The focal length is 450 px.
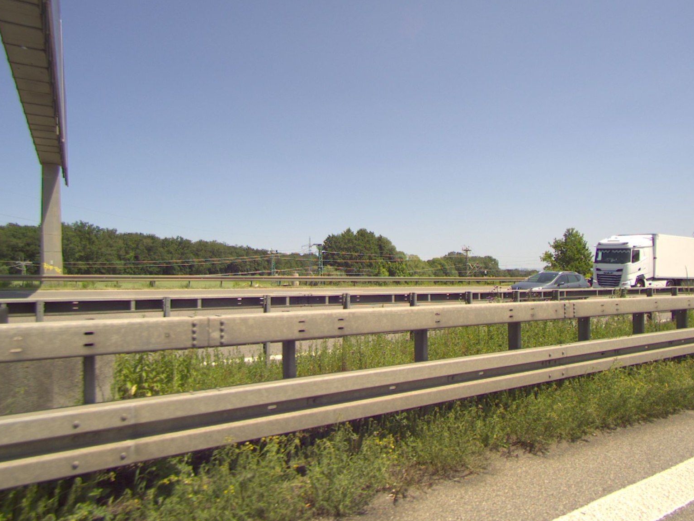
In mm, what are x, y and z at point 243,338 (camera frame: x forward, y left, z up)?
(2847, 674, -486)

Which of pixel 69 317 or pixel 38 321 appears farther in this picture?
pixel 69 317

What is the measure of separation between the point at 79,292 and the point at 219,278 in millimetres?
23018

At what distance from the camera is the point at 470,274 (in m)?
39.2

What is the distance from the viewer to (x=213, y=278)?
27.2 m

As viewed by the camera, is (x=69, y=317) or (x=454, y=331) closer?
(x=69, y=317)

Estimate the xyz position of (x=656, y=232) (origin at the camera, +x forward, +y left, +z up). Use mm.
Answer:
(32796, -21621, 1849)

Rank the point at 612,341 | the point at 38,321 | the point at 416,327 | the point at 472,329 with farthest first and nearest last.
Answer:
the point at 472,329, the point at 612,341, the point at 416,327, the point at 38,321

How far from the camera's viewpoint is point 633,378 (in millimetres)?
4610

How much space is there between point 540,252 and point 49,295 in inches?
2438

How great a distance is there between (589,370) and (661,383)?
0.70 meters

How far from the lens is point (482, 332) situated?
19.5 feet

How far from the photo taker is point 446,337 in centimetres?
585

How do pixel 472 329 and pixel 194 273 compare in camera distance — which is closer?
pixel 472 329

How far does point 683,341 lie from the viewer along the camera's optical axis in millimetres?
6188

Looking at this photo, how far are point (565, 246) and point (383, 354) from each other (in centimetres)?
5642

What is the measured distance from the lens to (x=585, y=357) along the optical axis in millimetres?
4809

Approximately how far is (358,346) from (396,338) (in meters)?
0.57

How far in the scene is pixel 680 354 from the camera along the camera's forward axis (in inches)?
261

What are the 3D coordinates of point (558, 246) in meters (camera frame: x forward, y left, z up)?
(57.40, -26.18, 1.68)

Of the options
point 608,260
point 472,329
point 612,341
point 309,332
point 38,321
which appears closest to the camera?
point 38,321

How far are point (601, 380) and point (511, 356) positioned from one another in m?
1.01

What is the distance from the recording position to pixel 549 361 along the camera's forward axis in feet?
15.0
